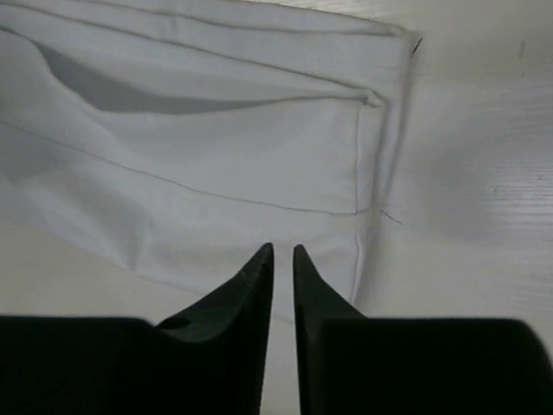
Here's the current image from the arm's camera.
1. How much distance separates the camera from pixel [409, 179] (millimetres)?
213 mm.
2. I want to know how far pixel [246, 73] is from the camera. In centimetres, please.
21.7 cm.
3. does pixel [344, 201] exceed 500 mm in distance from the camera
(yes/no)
No.
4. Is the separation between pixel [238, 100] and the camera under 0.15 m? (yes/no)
No.
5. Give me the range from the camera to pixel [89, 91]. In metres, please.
0.260 m.
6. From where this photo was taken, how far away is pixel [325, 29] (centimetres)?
19.2 cm.
